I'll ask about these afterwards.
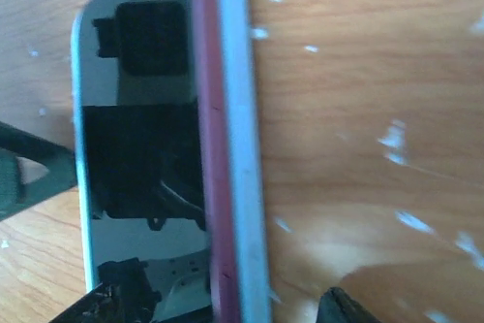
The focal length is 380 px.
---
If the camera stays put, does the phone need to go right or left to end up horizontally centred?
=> right
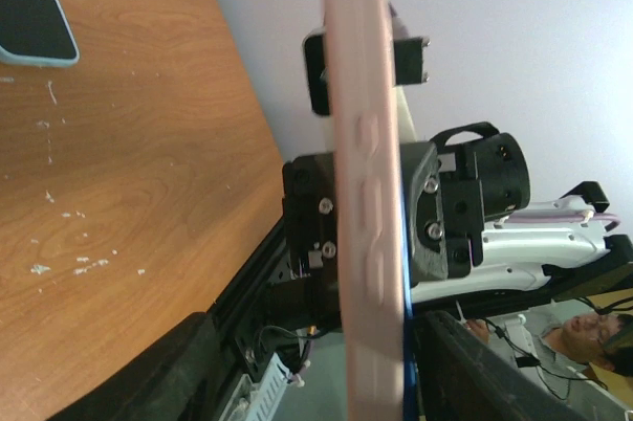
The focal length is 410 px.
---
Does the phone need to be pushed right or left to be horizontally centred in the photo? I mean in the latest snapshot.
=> right
